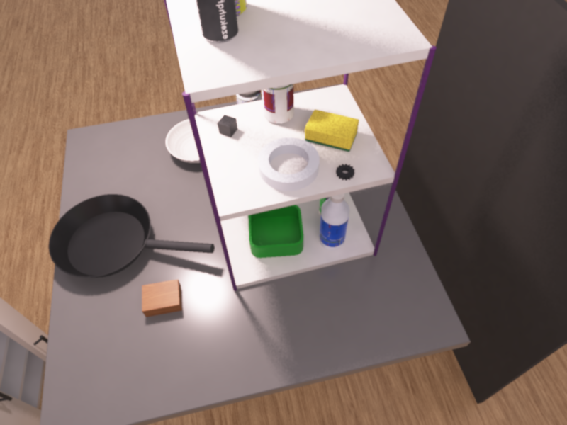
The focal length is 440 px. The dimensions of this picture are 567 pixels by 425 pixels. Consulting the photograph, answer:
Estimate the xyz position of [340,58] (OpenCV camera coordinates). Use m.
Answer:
(0.077, -0.209, 0.594)

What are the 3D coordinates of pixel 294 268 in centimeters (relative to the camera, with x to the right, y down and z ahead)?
(2.5, 12.9, 101.7)

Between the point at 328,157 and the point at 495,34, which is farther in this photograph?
the point at 495,34

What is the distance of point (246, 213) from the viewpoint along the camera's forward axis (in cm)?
79.0

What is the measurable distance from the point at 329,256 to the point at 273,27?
55.5cm

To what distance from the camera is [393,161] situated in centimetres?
233.1

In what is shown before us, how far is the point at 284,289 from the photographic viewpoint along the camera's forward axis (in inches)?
39.49

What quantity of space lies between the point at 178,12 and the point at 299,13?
0.609 ft

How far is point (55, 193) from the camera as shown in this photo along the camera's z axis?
225.7cm

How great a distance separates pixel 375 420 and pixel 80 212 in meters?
1.23

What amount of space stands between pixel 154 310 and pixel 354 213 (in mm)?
525

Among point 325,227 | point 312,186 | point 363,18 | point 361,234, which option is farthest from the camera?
point 361,234

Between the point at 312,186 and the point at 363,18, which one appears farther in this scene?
the point at 312,186

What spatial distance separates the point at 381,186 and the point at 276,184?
467mm

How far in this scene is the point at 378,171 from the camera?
2.718ft

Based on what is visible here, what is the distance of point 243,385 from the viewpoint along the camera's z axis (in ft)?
2.89

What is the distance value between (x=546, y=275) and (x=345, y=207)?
582mm

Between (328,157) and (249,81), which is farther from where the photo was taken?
(328,157)

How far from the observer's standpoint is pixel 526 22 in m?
1.01

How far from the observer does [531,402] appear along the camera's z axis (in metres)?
1.61

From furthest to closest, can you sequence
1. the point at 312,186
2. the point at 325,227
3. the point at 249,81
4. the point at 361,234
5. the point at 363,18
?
the point at 361,234, the point at 325,227, the point at 312,186, the point at 363,18, the point at 249,81

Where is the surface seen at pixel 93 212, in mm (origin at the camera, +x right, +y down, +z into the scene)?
(-488, -1, 1129)

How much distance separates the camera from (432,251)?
1734 millimetres
